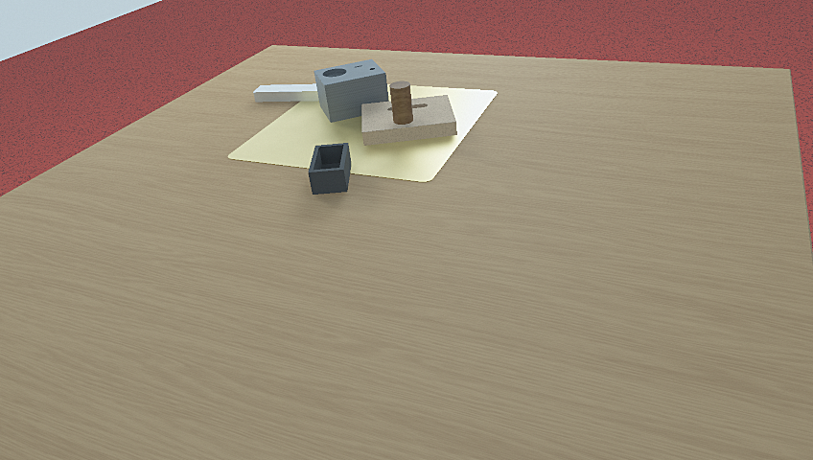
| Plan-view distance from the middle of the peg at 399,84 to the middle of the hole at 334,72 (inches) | 6.2 |
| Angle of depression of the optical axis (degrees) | 33 |
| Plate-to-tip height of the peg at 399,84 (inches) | 2.1 |
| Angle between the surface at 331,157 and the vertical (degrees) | 0 |
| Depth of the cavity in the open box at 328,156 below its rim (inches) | 1.0 |
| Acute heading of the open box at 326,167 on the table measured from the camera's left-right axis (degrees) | 90 |
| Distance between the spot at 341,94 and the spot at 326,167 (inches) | 6.9 |
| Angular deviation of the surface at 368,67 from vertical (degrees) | 89 |
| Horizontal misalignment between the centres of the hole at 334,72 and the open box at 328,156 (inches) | 9.4 |
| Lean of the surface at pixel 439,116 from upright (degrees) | 90 |
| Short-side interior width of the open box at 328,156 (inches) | 1.3 |
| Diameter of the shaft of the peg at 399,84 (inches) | 1.1 |
